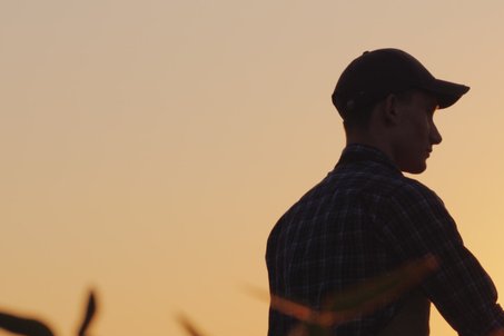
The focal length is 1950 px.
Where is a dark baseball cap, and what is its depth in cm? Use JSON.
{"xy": [388, 80], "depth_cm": 432.0}
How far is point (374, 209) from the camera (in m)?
4.09
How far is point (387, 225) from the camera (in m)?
4.09
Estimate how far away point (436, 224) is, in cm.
415.2
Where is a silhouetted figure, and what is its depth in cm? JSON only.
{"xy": [376, 246], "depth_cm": 409.7}
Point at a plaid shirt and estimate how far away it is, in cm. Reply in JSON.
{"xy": [371, 249], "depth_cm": 408.8}
